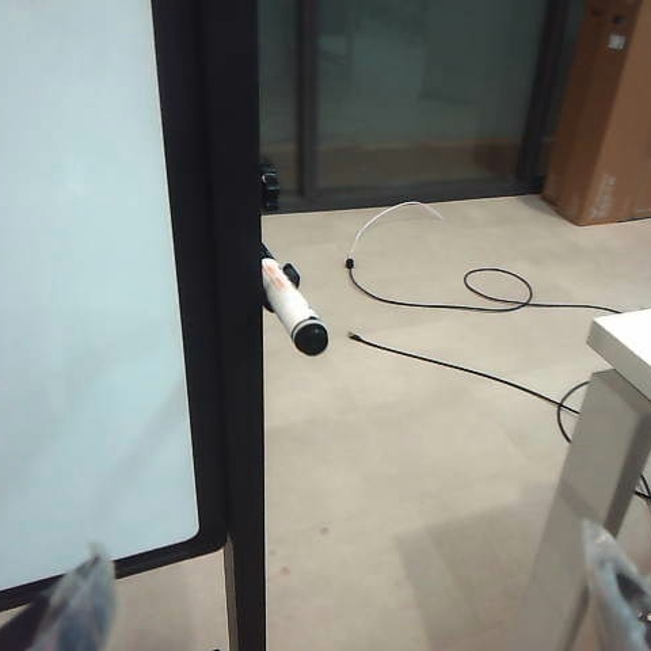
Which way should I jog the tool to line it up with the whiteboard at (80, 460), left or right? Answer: left
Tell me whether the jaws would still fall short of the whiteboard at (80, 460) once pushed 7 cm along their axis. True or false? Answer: True
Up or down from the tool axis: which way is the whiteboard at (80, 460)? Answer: Down
